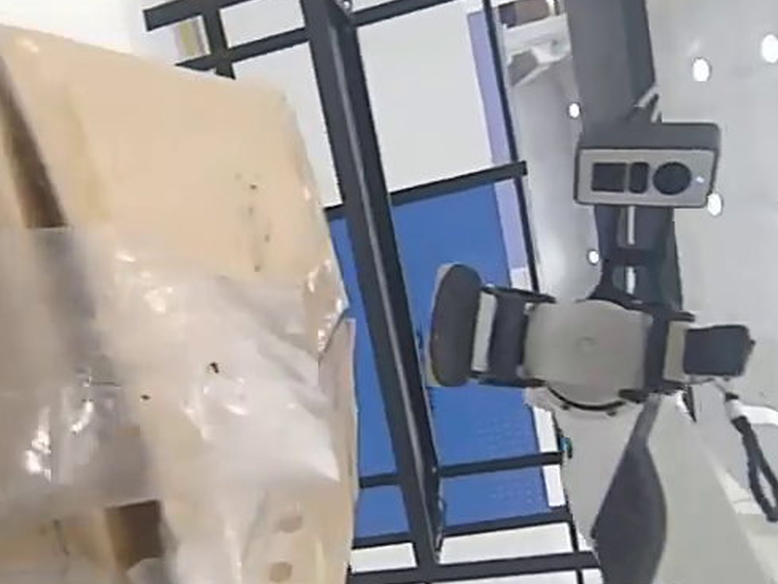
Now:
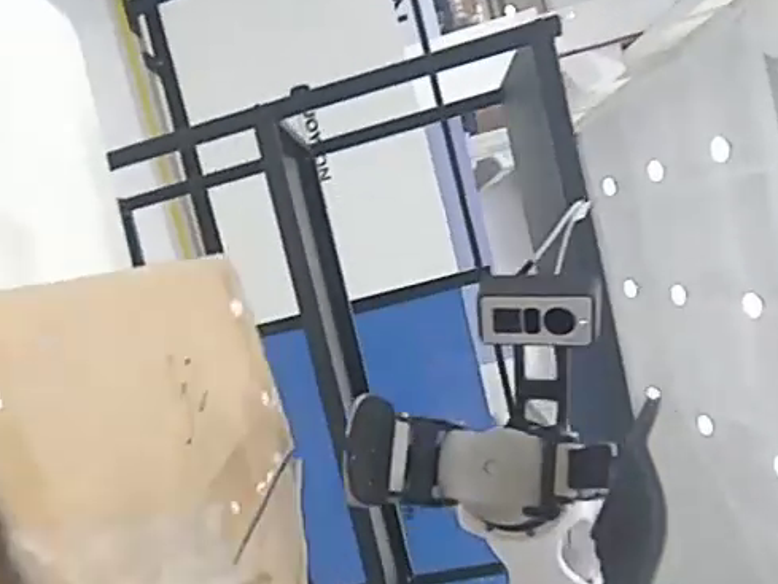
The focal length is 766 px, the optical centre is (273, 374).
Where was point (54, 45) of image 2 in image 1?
out of view
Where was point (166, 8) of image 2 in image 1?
out of view
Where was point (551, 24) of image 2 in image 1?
out of view
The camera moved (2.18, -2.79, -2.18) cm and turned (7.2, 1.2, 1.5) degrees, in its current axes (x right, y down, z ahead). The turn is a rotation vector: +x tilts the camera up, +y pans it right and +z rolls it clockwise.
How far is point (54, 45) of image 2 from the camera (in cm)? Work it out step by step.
Same point in image 1: out of view, so can't triangulate
Depth by eye: about 68.1 cm
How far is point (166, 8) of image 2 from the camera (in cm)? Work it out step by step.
Same point in image 1: out of view, so can't triangulate
Depth by eye: about 301.6 cm
